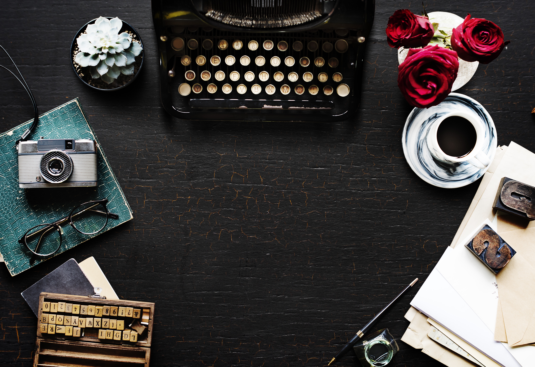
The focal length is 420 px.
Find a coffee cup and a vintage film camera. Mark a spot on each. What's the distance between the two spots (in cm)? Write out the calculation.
Coffee cup: at (458, 139), depth: about 59.4 cm
Vintage film camera: at (57, 163), depth: about 56.9 cm
Offset in the image plane: about 55.1 cm
Depth offset = 59.4 - 56.9 = 2.5 cm
Straight-line distance = sqrt(offset in the image plane^2 + depth offset^2) = sqrt(55.1^2 + 2.5^2) = 55.2 cm
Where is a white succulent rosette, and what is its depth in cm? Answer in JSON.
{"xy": [107, 49], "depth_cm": 56.5}
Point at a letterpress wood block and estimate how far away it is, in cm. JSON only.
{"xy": [490, 249], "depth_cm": 57.7}
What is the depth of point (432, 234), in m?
0.602
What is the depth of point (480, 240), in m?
0.580
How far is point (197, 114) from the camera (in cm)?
57.9
